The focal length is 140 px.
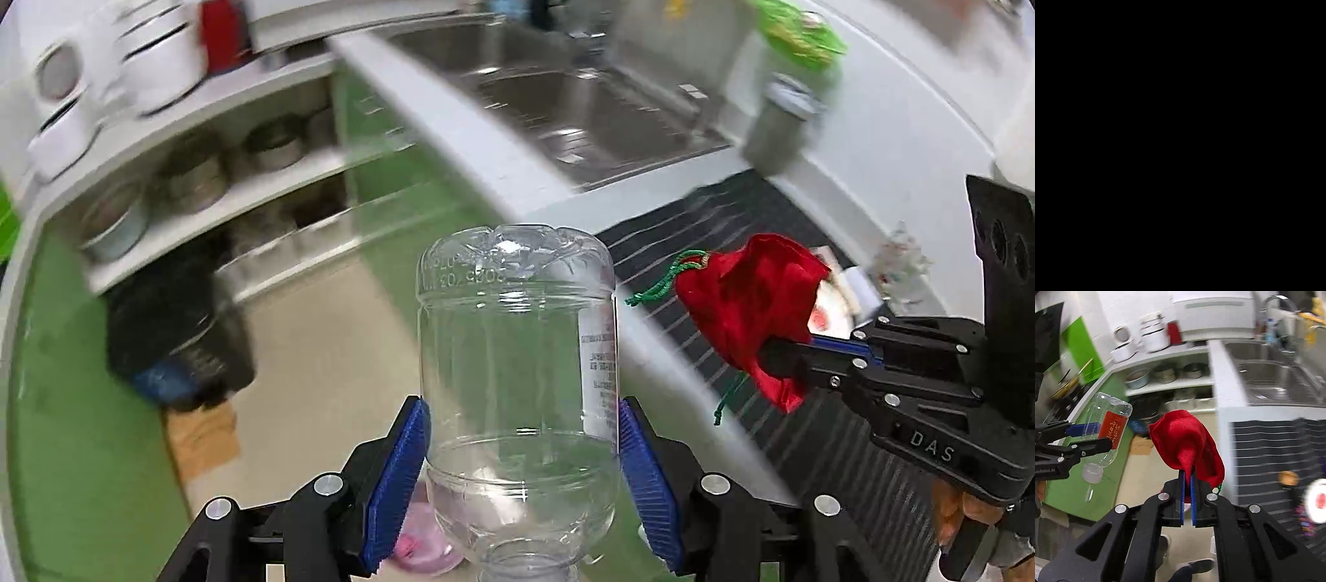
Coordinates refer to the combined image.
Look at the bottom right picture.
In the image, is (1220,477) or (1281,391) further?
(1281,391)

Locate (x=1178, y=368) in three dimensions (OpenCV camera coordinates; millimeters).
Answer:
(-20, -712, 1330)

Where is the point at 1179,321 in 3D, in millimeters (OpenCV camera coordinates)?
(-15, -795, 711)

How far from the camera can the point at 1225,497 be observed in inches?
8.90

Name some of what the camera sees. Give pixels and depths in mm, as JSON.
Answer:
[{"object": "red drawstring pouch", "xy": [1188, 445], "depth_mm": 113}]

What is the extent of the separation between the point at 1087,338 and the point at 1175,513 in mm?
1447

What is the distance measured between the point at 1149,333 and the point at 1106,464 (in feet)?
3.821

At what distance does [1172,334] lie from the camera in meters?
0.940

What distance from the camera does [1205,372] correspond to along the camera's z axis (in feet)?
4.054

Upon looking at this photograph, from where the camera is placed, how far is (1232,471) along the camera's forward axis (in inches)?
9.95

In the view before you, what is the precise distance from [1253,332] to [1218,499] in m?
1.124

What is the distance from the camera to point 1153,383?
1.356 m

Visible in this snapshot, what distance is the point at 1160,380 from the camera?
1293 mm

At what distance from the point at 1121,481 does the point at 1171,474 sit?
52.1 centimetres

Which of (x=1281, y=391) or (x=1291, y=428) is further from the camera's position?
(x=1281, y=391)

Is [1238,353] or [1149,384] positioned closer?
[1238,353]

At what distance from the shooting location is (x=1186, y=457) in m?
0.112

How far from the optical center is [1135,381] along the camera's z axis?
4.211ft
